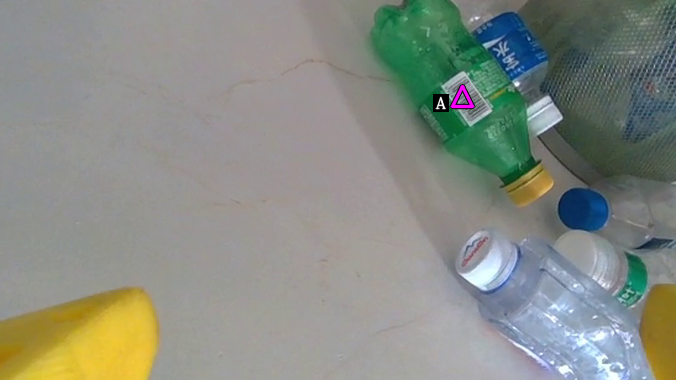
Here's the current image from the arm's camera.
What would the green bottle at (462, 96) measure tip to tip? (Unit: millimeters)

around 152 millimetres

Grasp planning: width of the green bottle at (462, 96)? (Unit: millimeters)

around 57 millimetres

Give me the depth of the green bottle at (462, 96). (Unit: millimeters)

around 297 millimetres

